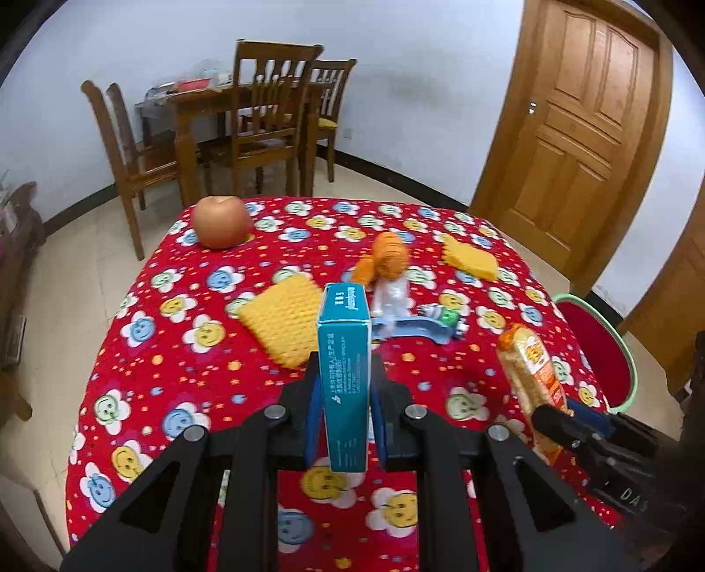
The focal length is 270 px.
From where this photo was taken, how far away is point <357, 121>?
1807 mm.
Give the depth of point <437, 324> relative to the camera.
239 mm.
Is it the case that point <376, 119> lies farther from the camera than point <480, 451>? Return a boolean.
True
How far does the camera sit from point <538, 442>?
125 mm.
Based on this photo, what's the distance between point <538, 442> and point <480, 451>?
121 mm.
